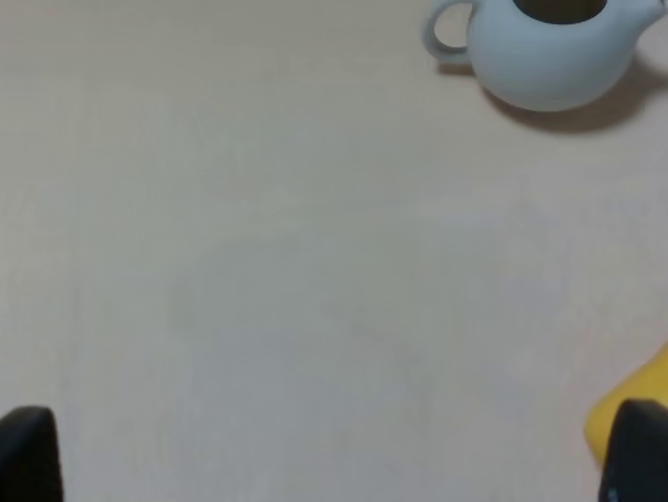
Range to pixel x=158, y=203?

0.442 m

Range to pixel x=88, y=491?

0.361 m

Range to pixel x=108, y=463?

0.368 m

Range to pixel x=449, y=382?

0.383 m

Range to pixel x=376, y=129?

0.464 m

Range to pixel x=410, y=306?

0.405 m

